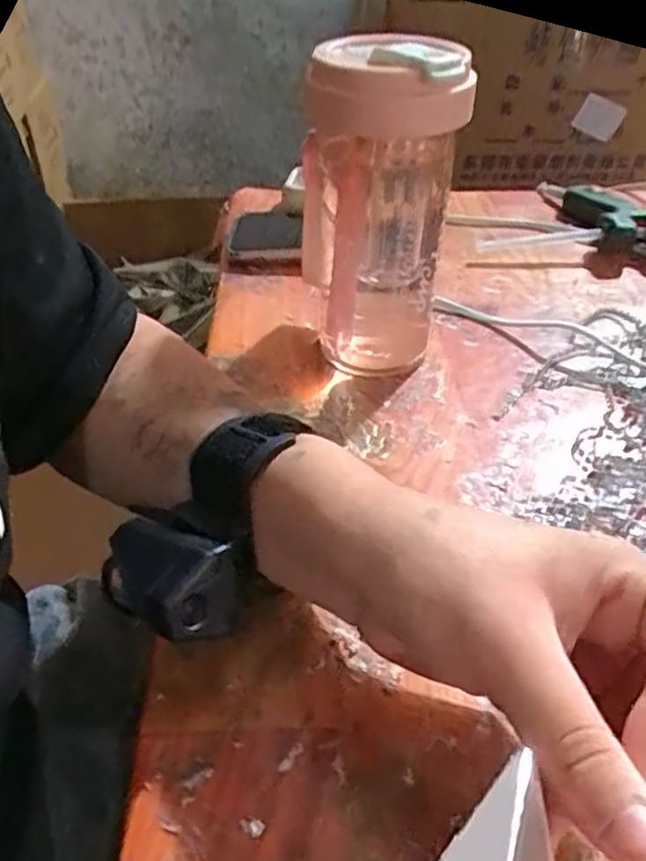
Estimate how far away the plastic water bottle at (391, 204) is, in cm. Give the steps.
Edges: (393, 34), (382, 376)
Physical size ≈ 20.3 cm
Apparent size = √((393 - 382)² + (376 - 34)²) = 342 px
Focal length ≈ 660 px
Distance = focal length · physical size / apparent size = 660 · 20.3 / 342 = 39.2 cm
